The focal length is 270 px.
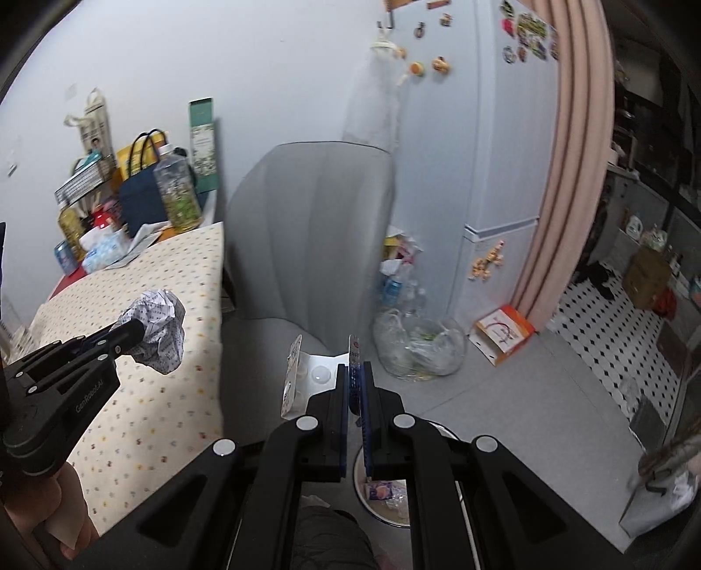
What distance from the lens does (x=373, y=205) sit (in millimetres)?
397

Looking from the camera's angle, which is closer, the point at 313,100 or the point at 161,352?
the point at 161,352

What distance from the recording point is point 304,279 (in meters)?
0.64

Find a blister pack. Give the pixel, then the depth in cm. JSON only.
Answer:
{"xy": [307, 373], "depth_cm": 13.0}

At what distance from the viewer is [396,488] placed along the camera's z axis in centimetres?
59.3

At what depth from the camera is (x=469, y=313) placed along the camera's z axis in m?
1.08

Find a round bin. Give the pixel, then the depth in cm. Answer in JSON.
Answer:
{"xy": [386, 491], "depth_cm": 57.7}

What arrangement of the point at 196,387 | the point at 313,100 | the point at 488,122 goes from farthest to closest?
the point at 313,100
the point at 488,122
the point at 196,387

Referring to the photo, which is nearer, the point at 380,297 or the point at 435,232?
the point at 435,232

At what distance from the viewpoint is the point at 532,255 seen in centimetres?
101.4

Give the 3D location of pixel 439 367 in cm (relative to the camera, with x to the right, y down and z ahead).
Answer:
(33.4, 24.6, 94.4)

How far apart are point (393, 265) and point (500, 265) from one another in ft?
1.46

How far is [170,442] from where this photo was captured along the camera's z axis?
0.20 metres

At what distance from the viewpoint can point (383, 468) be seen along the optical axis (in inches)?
2.54

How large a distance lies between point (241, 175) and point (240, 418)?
2.859 ft

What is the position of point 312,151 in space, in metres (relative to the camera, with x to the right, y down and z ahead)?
(-0.084, -0.335, 0.532)

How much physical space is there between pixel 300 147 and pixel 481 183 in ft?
1.73

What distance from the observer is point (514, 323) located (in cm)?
110.3

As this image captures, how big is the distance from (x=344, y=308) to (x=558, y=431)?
1082 mm

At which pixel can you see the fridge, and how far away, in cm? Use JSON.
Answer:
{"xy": [495, 154], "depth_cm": 61.6}
